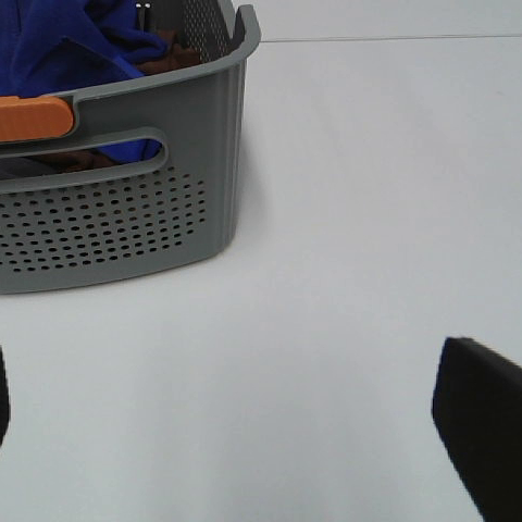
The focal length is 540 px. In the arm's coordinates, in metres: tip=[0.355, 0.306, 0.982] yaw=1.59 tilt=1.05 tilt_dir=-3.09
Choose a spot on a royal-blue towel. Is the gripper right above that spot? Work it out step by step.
Royal-blue towel: at (62, 45)
Where the gripper would land: below the image
Error right in the image ~ -0.137 m
Error up in the image ~ 0.365 m
Image right, in the arm's axes = (cos(yaw), sin(yaw)) = (cos(1.59), sin(1.59)) = (-0.019, 1.000)
Image up, in the arm's axes = (-sin(yaw), cos(yaw)) = (-1.000, -0.019)
Move = error right * image right + error up * image up = -0.137 * (-0.019, 1.000) + 0.365 * (-1.000, -0.019) = (-0.362, -0.144) m
Target = tip + move = (0.355, 0.306) + (-0.362, -0.144) = (-0.007, 0.162) m
Length of the move = sqrt((-0.362)**2 + (-0.144)**2) = 0.390 m
Lined up (within 0.02 m)? 0.390 >= 0.02, so no
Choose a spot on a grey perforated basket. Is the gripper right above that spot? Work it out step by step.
Grey perforated basket: at (95, 218)
Where the gripper would land: below the image
Error right in the image ~ -0.092 m
Error up in the image ~ 0.197 m
Image right, in the arm's axes = (cos(yaw), sin(yaw)) = (cos(1.59), sin(1.59)) = (-0.019, 1.000)
Image up, in the arm's axes = (-sin(yaw), cos(yaw)) = (-1.000, -0.019)
Move = error right * image right + error up * image up = -0.092 * (-0.019, 1.000) + 0.197 * (-1.000, -0.019) = (-0.195, -0.096) m
Target = tip + move = (0.355, 0.306) + (-0.195, -0.096) = (0.160, 0.210) m
Length of the move = sqrt((-0.195)**2 + (-0.096)**2) = 0.217 m
Lined up (within 0.02 m)? 0.217 >= 0.02, so no
